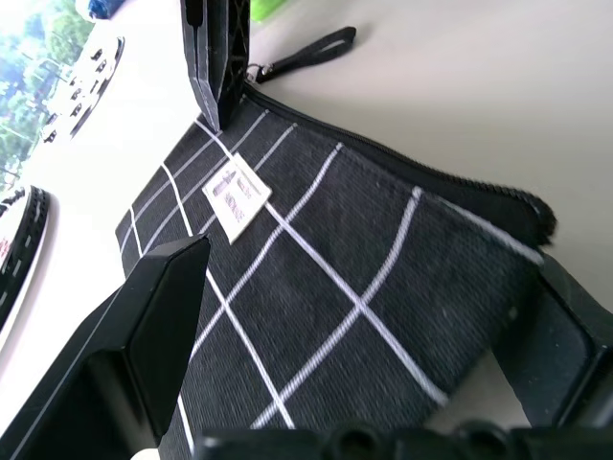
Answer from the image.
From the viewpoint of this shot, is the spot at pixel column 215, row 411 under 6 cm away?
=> no
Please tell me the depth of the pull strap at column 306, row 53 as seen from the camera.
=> Looks like 19.6 cm.
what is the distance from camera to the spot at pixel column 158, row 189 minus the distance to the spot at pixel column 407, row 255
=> The spot at pixel column 158, row 189 is 12.2 cm farther back.
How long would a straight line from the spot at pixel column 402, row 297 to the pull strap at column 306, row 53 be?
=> Straight line: 15.1 cm.
